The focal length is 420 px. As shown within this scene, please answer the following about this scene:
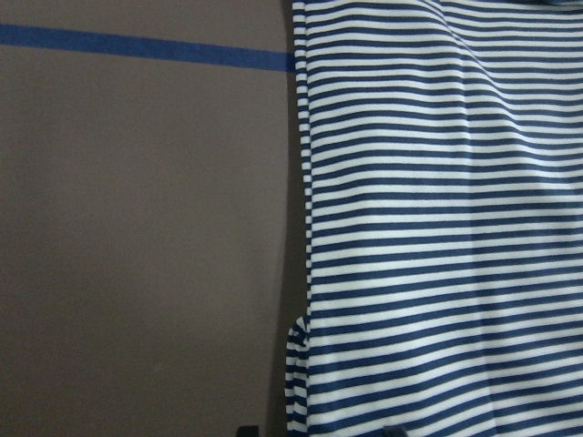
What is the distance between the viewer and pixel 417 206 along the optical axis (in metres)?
0.190

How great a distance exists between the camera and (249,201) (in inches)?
7.25

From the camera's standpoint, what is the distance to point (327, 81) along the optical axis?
7.75 inches

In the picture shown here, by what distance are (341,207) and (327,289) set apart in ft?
0.118

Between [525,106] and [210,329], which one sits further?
[525,106]

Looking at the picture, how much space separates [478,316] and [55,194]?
7.38 inches

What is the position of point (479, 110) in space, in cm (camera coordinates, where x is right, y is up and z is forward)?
(9.1, 5.4, 20.6)

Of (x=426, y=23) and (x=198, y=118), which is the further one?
(x=426, y=23)

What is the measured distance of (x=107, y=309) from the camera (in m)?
0.166

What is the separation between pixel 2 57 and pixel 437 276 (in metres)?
0.210

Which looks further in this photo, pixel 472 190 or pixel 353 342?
pixel 472 190

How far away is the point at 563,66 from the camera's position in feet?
0.746

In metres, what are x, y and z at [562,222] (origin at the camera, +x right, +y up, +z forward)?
(0.128, -0.001, 0.200)

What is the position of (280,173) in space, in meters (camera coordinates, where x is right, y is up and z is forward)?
(-0.005, 0.021, 0.189)

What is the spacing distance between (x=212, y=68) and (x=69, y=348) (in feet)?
0.435

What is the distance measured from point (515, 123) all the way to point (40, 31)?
225mm

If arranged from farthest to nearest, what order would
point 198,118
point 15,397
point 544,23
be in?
point 544,23 → point 198,118 → point 15,397

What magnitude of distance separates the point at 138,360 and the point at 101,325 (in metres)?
0.020

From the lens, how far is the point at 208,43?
198 mm

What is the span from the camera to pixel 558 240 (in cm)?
20.0

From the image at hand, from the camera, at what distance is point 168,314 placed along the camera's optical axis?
0.169 metres

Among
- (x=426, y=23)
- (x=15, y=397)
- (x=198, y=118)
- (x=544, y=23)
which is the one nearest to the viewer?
(x=15, y=397)

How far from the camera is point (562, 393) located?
7.30 inches
